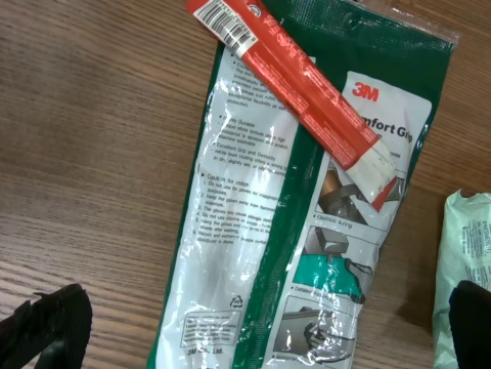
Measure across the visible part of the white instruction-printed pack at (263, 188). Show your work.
True size ≈ 12.4 cm
Edges: (192, 170), (392, 221)
Size in pixels = √((392 - 192)² + (221 - 170)²) = 206 px
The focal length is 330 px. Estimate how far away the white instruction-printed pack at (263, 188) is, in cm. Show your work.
Depth = focal length × true size / size in pixels = 330 × 12.4 / 206 = 19.9 cm
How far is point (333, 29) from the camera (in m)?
0.192
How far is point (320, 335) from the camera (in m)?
0.210
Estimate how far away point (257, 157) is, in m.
0.189
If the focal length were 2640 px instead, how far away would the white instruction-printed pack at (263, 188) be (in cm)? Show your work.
Depth = focal length × true size / size in pixels = 2640 × 12.4 / 206 = 158.9 cm
